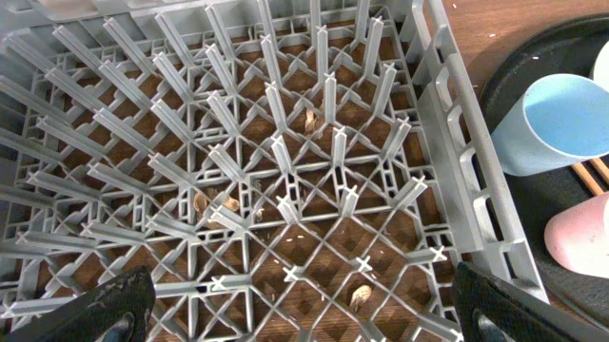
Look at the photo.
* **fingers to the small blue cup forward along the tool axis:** 21.6cm
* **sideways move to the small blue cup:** 24.1cm right
